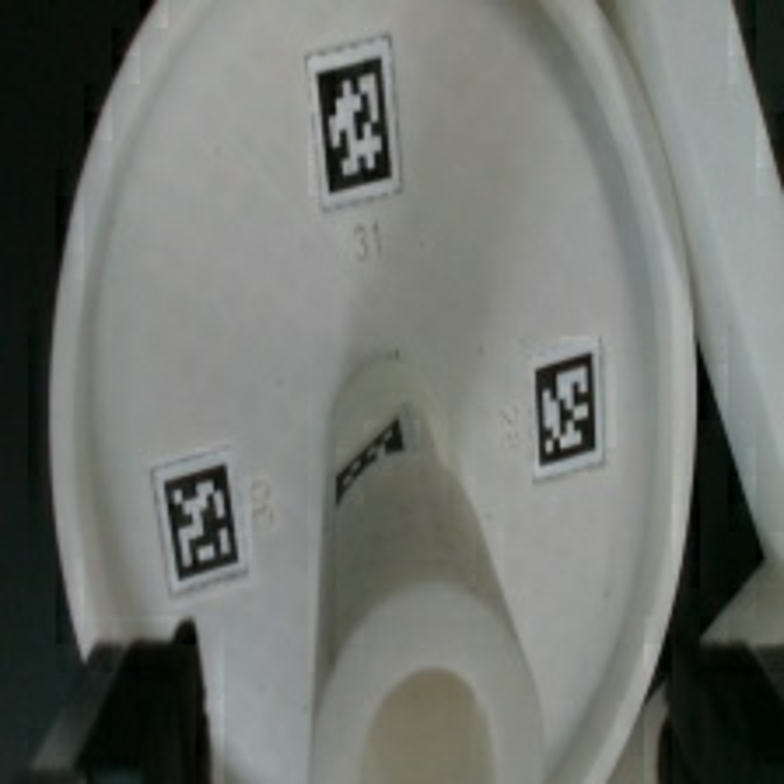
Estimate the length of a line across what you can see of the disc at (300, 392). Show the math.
True span ≈ 19.5 cm
Opposite edges: (50, 392), (694, 392)
Span in pixels = 694 - 50 = 644 px
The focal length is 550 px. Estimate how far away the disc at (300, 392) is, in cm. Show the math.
Distance from the camera = focal length × true span / span in pixels = 550 × 19.5 / 644 = 16.7 cm
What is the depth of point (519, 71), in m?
0.17
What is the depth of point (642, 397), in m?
0.19
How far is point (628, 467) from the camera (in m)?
0.19
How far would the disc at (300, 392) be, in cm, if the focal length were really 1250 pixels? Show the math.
Distance from the camera = focal length × true span / span in pixels = 1250 × 19.5 / 644 = 37.8 cm
